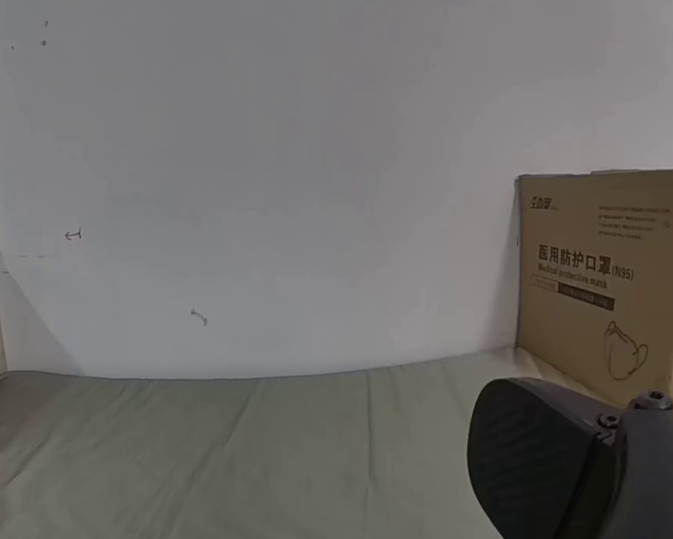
Along the camera's viewing axis, the surface at [119, 353] is 1092 mm out.
The z-distance from the camera to the surface at [114, 57] is 942 mm.
Looking through the camera, the surface at [369, 32] is about 1071 mm away.
